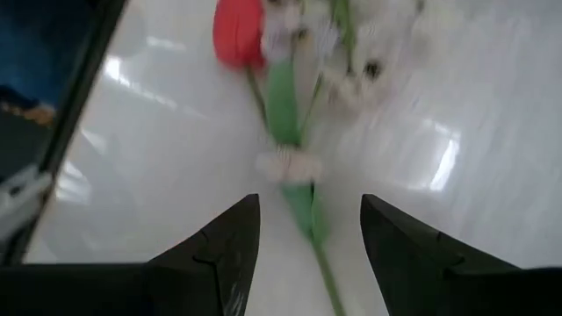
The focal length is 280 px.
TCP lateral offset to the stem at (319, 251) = 0.008 m right.
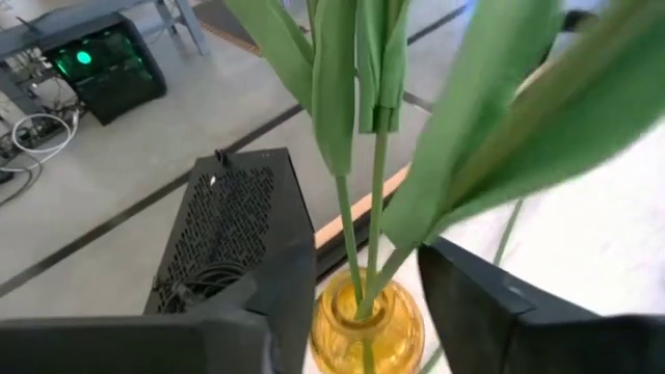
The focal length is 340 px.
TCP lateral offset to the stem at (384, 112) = 0.007 m right.
